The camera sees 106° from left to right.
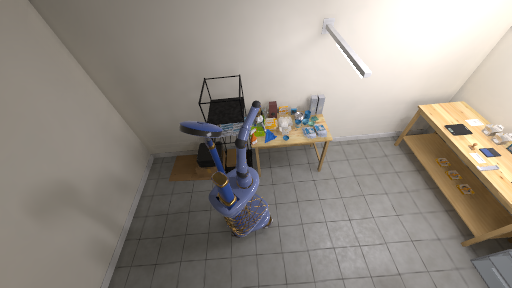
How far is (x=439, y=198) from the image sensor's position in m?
2.550

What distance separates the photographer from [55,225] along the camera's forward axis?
5.689 ft

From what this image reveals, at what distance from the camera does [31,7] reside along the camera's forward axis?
1.702 metres

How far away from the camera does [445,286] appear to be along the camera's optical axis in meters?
1.977

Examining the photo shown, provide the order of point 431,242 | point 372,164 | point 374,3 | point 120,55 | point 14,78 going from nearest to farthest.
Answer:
point 14,78, point 374,3, point 120,55, point 431,242, point 372,164

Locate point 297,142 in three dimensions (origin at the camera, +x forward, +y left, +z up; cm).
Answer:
(238.4, -50.6, 1.8)

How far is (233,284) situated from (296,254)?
769 millimetres

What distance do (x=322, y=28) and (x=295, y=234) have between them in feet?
7.625

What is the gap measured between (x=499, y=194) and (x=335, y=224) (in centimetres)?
149.6

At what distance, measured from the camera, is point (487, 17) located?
1.973 meters

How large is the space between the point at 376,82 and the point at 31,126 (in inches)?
140.03

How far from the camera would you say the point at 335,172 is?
9.584 feet

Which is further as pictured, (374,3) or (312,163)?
(312,163)

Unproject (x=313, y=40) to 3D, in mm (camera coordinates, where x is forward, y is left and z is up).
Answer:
(2055, -604, 1088)

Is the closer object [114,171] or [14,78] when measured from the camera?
[14,78]

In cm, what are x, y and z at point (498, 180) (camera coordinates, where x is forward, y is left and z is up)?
(184.6, -228.9, -34.5)

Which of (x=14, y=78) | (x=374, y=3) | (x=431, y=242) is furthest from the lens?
(x=431, y=242)

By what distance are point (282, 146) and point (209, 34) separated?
6.019 ft

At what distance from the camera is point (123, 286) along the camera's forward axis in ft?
7.212

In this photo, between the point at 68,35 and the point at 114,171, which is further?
the point at 114,171

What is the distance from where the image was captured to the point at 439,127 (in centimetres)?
231.9

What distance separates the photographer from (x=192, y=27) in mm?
1904

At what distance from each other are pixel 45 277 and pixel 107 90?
191.2 cm
